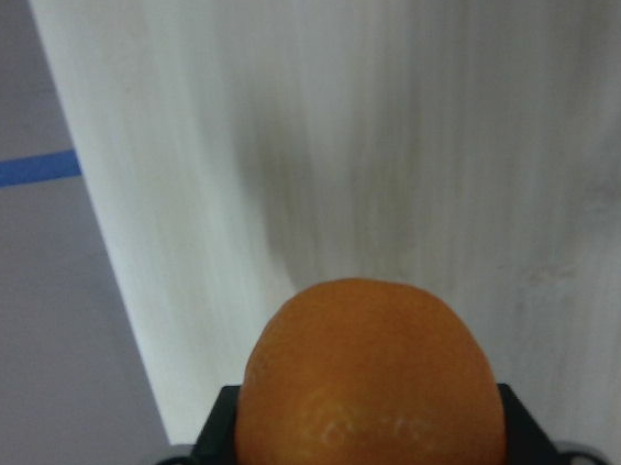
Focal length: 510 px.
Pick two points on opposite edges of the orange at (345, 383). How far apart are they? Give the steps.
Real span: about 6.3 cm
Edges: (243, 383), (495, 383)
Apparent span = 495 - 243 = 252 px
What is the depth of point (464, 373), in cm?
12.2
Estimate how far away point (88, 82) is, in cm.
16.7
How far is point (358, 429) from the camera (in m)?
0.109
